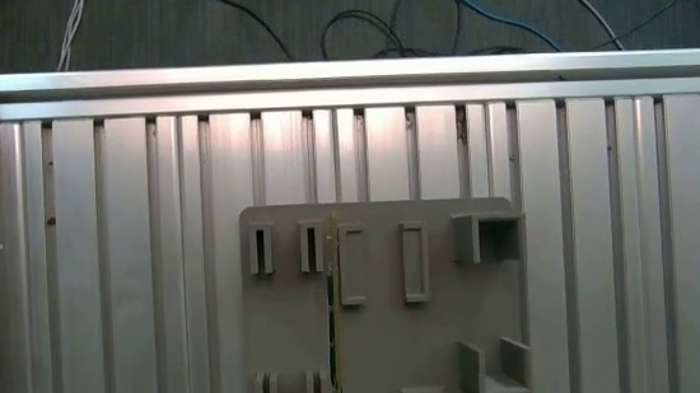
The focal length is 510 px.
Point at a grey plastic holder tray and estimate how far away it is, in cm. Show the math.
Location: (435, 352)
Endpoints: (245, 345), (521, 336)
Size in pixels = sqrt((521 - 245)^2 + (345 - 336)^2) = 276 px
Real size ≈ 21.0 cm
Depth = focal length * real size / size in pixels = 510 * 21.0 / 276 = 38.8 cm
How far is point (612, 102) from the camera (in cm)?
39.7
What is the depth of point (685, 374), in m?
0.389
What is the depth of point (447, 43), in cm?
126.1
